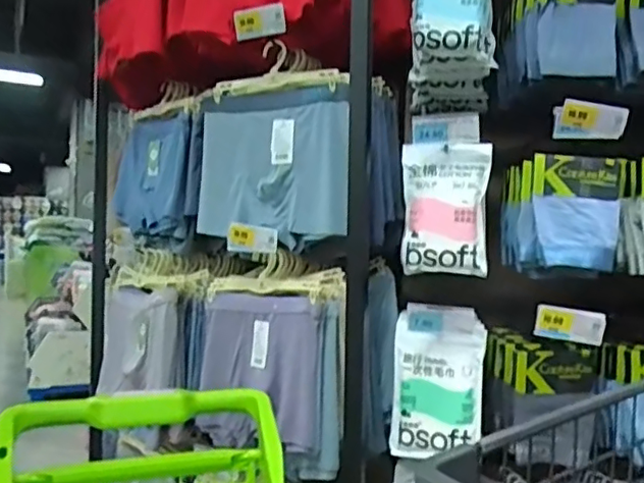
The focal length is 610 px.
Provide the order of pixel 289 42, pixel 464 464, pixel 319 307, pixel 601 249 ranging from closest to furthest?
pixel 464 464, pixel 601 249, pixel 319 307, pixel 289 42

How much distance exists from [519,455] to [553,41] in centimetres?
66.7

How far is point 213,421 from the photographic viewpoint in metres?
1.18

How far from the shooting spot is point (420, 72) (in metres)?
1.06

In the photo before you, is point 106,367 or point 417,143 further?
point 106,367

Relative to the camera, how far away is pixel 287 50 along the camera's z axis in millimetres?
1194

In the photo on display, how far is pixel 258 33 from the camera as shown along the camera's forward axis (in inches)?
45.05

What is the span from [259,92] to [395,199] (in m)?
0.34

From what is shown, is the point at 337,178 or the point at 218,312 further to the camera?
the point at 218,312

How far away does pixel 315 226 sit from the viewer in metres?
1.06

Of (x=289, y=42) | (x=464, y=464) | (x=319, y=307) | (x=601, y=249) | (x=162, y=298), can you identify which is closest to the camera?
(x=464, y=464)

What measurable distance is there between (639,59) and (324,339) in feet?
2.43

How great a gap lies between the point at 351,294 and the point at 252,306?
0.22 metres

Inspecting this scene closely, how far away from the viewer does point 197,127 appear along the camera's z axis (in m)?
1.34

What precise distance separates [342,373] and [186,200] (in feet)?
1.83

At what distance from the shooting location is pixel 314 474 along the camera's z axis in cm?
104.0

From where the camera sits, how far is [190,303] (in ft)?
4.22

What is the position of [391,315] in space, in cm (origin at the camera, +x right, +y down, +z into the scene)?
(13.7, 14.5, 119.1)

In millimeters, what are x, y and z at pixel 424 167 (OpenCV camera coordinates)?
(172, -124, 1021)

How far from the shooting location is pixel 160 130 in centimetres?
149.7

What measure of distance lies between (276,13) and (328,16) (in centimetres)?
15.1

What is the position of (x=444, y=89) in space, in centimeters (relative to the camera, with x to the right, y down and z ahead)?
(23.9, -29.6, 118.0)

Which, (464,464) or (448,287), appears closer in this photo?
(464,464)
